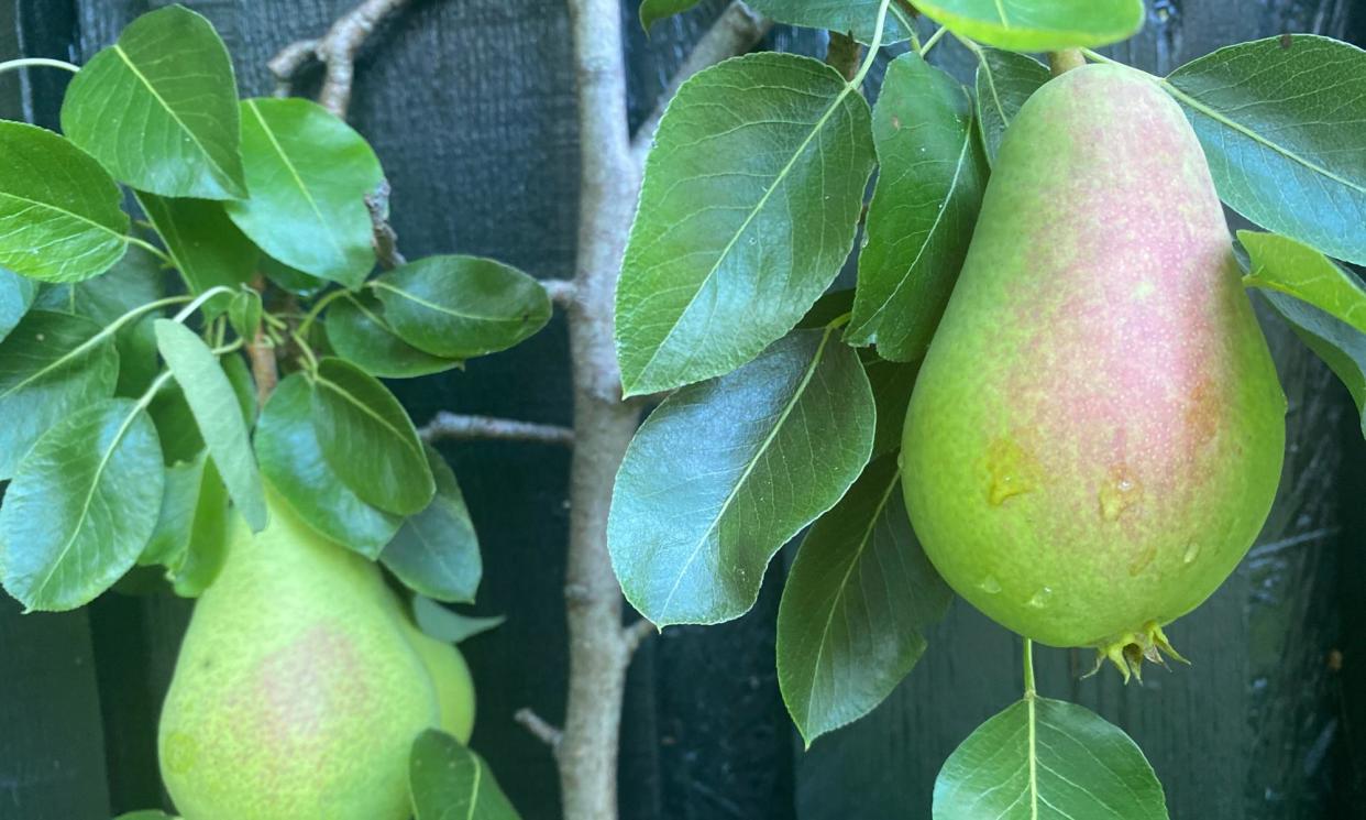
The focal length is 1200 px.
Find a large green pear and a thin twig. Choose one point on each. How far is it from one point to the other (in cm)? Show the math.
Large green pear: pixel (1094, 382), depth ≈ 20.1 cm
Thin twig: pixel (493, 429), depth ≈ 36.2 cm
Offset across the image ≈ 12.6 cm
Depth offset = 36.2 - 20.1 = 16.1 cm
Distance = sqrt(offset across the image^2 + depth offset^2) = sqrt(12.6^2 + 16.1^2) = 20.4 cm
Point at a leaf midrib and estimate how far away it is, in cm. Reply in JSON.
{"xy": [747, 221], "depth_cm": 22.5}
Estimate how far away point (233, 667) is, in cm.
28.4
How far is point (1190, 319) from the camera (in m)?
0.21
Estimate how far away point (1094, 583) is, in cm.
20.5
